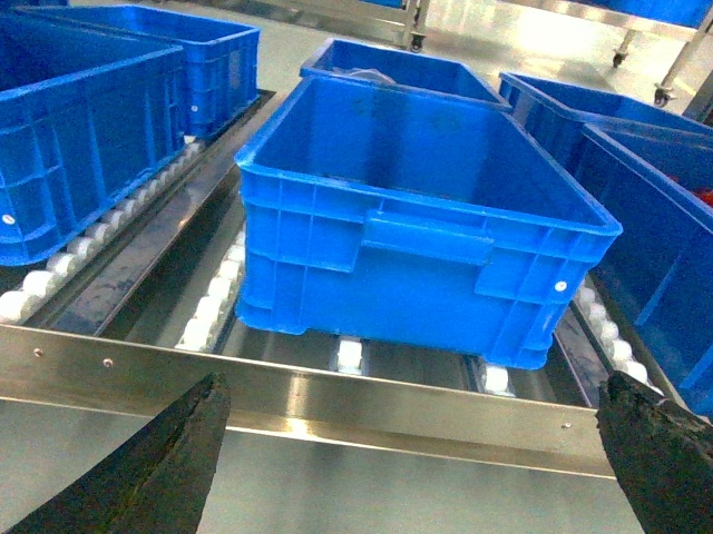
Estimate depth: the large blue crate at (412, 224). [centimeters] 34.8
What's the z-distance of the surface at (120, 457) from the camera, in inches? 2.8
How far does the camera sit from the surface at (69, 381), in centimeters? 39.0
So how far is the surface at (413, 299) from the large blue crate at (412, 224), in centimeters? 8.5
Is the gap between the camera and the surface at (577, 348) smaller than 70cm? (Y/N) Y.
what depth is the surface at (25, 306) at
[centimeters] 42.1
